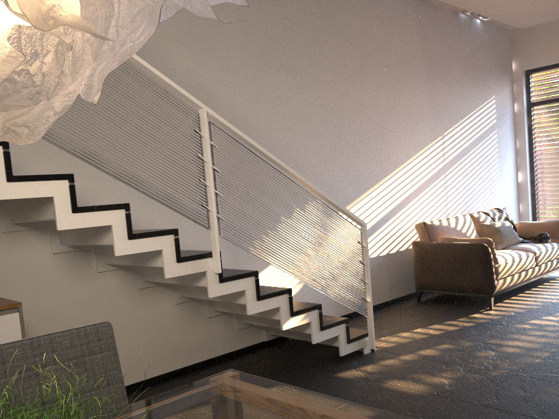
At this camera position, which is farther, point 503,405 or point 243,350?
point 243,350

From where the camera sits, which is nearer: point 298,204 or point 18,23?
point 18,23

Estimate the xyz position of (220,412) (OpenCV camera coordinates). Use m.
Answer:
(-0.17, 0.59, 1.57)

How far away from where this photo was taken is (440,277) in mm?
5868

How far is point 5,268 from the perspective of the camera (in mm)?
3384

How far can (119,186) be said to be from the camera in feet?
12.9

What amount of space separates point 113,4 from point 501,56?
324 inches

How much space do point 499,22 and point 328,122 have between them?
163 inches

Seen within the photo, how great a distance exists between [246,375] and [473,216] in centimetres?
556

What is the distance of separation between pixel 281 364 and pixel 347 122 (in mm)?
2664

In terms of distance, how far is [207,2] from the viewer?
1035 millimetres

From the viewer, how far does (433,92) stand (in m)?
6.93

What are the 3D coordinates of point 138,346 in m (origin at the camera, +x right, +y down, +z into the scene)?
(-1.04, 1.01, 3.98)

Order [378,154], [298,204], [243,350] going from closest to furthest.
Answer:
[298,204] < [243,350] < [378,154]

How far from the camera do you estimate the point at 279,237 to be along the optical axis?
3706 mm

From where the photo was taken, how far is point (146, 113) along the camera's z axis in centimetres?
305

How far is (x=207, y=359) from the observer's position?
4.40 metres

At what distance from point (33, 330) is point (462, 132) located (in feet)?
19.3

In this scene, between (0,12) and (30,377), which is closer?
(0,12)

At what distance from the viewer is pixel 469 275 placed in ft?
18.5

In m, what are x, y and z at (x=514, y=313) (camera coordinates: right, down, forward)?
(2.29, 1.01, 5.32)

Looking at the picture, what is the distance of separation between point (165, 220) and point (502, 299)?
389cm

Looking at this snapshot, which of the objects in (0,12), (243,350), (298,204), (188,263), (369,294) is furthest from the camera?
(243,350)
